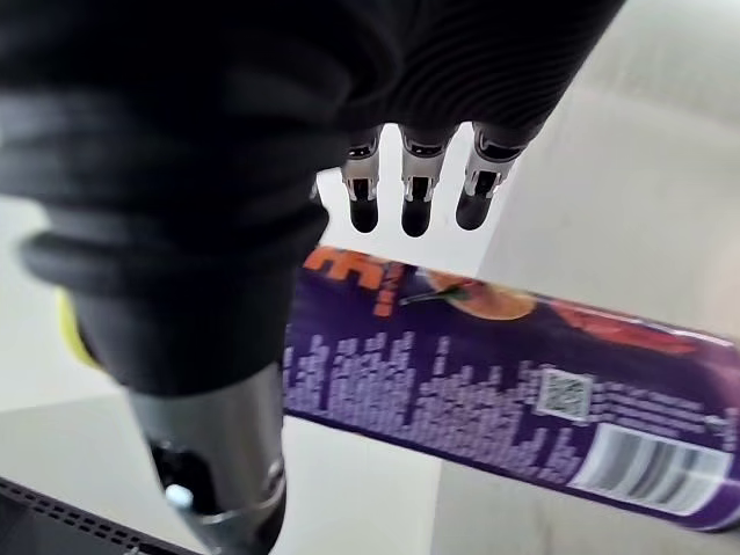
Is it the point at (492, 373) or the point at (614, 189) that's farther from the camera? point at (614, 189)
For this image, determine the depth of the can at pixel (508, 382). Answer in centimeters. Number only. 11.3
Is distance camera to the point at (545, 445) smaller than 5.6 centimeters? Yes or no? No.
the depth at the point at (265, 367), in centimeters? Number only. 6.4
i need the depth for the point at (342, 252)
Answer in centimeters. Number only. 12.5
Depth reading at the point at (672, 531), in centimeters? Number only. 17.2
